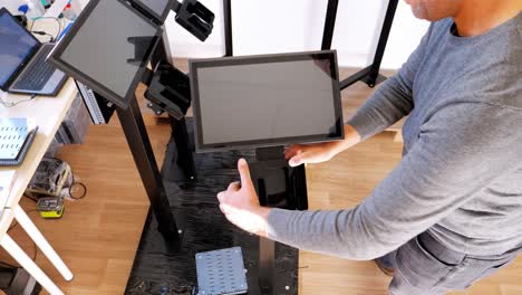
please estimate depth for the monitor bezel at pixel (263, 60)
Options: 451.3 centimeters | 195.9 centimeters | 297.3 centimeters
195.9 centimeters
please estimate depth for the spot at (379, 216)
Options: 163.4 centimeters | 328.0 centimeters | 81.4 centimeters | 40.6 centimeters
163.4 centimeters
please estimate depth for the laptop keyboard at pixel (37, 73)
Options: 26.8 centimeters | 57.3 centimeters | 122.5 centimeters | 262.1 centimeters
262.1 centimeters
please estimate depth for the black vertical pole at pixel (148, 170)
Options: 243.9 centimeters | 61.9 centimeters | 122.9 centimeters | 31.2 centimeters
243.9 centimeters
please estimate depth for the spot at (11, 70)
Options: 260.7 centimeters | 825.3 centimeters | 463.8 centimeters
260.7 centimeters
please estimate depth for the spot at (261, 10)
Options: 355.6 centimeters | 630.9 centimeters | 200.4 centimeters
355.6 centimeters
